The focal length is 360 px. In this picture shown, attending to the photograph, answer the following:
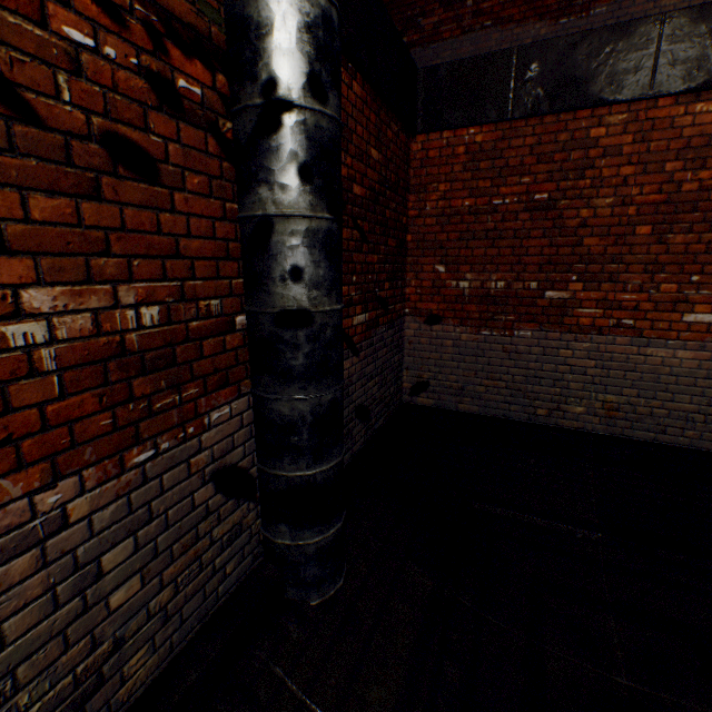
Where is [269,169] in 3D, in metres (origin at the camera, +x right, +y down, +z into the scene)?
(-0.43, -0.93, 1.79)

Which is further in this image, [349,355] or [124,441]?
[349,355]

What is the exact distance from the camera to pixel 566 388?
437 cm

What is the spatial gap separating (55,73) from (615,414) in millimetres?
5324

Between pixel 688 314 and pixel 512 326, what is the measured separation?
169 cm

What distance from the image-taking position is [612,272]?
12.9 feet

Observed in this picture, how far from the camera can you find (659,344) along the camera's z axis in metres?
3.90

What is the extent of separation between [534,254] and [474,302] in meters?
0.86

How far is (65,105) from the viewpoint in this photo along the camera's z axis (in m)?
1.20

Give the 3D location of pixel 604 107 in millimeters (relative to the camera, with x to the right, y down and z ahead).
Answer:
(2555, -2555, 3658)

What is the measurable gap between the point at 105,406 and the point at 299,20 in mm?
1924

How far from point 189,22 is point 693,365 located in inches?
202

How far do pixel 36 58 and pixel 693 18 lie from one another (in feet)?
16.5

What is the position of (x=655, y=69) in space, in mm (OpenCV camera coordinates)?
(2859, -2732, 3395)

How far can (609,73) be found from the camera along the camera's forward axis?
139 inches

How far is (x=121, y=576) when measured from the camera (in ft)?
5.09

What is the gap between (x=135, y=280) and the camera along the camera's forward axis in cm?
147

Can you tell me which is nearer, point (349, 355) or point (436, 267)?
point (349, 355)

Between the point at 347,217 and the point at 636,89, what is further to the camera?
the point at 636,89

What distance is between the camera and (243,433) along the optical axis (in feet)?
7.13

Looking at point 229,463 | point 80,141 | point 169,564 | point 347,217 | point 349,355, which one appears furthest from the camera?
point 349,355

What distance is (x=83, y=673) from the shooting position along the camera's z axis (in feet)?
4.75

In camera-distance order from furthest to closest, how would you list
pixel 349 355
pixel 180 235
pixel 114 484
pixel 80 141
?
pixel 349 355
pixel 180 235
pixel 114 484
pixel 80 141
